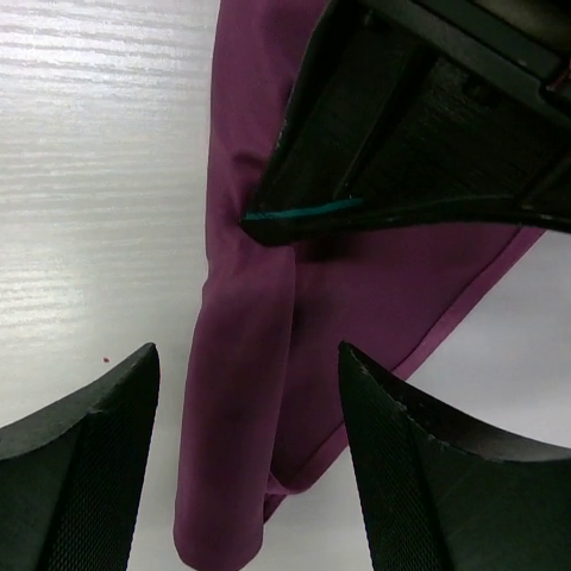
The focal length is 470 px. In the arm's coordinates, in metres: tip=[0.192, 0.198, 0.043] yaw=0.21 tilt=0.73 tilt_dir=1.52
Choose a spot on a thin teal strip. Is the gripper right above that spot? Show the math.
Thin teal strip: at (302, 213)
Spot straight below the gripper: (238, 340)
Offset right in the picture ≈ 0.017 m
Offset up in the picture ≈ 0.043 m
Picture right, in the arm's axes = (cos(yaw), sin(yaw)) = (cos(0.21), sin(0.21)) = (0.978, 0.208)
Picture up, in the arm's axes = (-sin(yaw), cos(yaw)) = (-0.208, 0.978)
Move = offset right · picture right + offset up · picture up = 0.017 · (0.978, 0.208) + 0.043 · (-0.208, 0.978) = (0.008, 0.046) m
Target = tip + move = (0.192, 0.198) + (0.008, 0.046) = (0.200, 0.244) m
Length of the move = √(0.008² + 0.046²) = 0.047 m
Lined up (within 0.02 m)? 0.047 ≥ 0.02, so no
